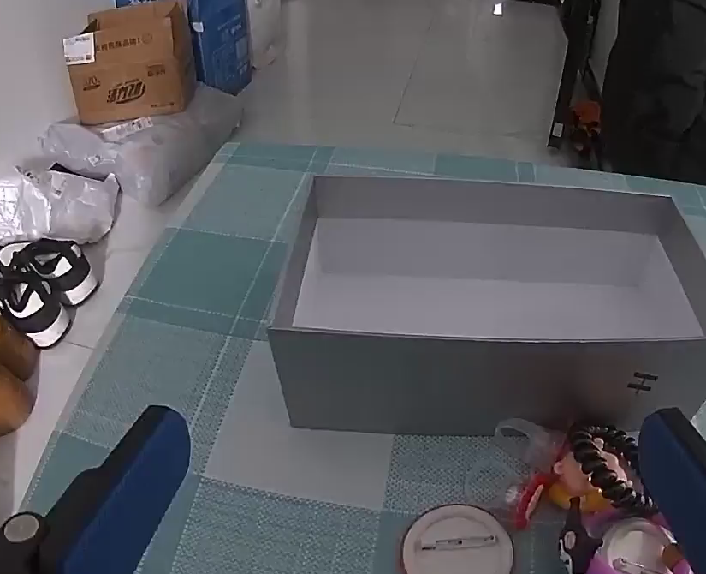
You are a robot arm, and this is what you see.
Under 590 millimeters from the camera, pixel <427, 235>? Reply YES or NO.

YES.

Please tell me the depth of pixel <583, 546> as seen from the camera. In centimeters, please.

14.9

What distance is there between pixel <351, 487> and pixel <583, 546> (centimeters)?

9.2

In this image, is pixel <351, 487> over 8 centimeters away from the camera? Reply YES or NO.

YES.

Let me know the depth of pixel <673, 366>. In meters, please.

0.173

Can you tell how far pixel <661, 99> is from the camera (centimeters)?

47.5

